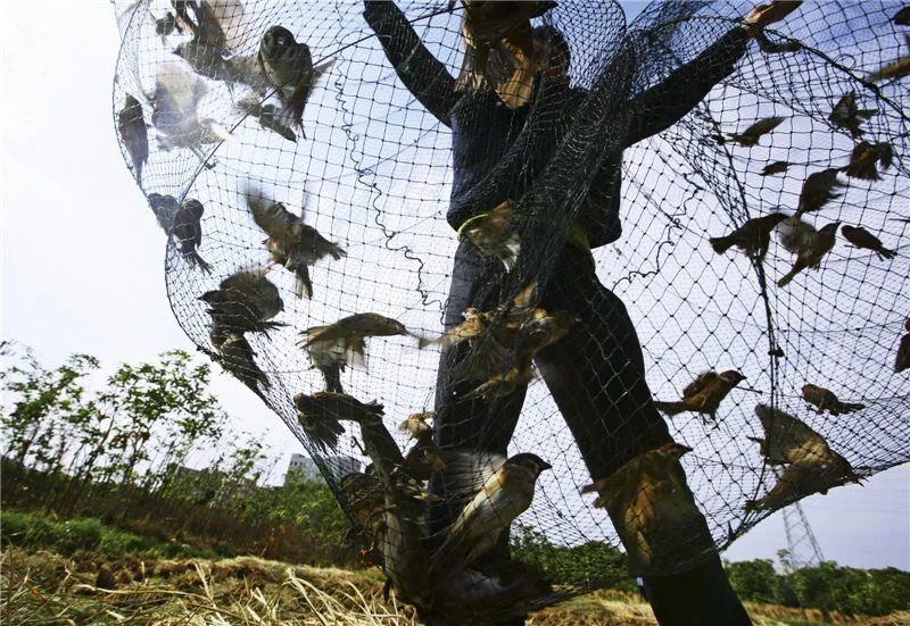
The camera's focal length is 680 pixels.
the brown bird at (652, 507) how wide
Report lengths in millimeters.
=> Approx. 112 mm
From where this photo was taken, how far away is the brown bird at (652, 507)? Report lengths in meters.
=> Approx. 0.772 m
